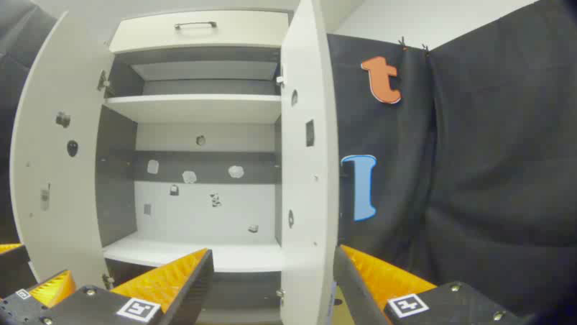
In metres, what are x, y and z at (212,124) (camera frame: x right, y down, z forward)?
(-0.261, -0.150, 0.750)

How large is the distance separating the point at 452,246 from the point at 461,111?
0.691 metres

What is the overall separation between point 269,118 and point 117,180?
1.734 ft

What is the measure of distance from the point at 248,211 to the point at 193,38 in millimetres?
626

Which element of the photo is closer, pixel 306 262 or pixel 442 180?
pixel 306 262

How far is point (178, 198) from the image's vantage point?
0.710 meters

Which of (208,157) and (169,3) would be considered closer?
(208,157)

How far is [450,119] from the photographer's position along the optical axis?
88.5cm

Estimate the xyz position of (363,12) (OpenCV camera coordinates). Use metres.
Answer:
(0.703, -1.482, 1.551)

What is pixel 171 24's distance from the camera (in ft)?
1.518

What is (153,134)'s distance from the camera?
69.9 cm

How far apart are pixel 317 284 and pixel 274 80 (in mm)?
692

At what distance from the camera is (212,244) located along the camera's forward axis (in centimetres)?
66.7

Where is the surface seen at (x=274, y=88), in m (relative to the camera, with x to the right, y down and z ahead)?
(-0.048, -0.294, 0.772)

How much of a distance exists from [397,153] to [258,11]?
831mm

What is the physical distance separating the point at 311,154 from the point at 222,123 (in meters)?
0.532

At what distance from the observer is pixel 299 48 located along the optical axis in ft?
1.185

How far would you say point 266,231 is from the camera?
2.496 ft

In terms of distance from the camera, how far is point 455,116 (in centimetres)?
85.4

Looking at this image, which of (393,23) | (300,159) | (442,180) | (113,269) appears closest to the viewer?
(300,159)

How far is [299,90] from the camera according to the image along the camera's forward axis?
367 mm

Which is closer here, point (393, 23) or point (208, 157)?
point (208, 157)

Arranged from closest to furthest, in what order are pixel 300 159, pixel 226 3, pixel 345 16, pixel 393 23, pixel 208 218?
pixel 300 159 → pixel 208 218 → pixel 393 23 → pixel 226 3 → pixel 345 16
